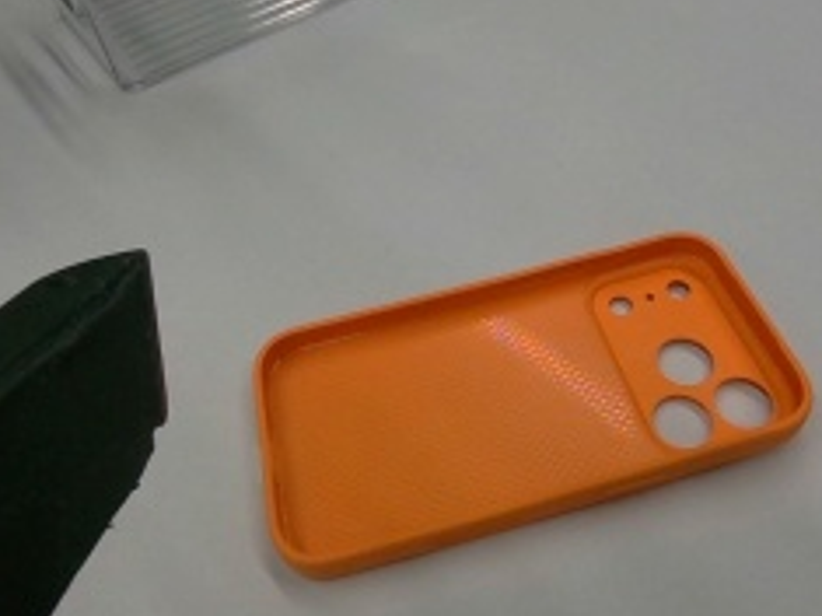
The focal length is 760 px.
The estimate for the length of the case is 15.6 centimetres.
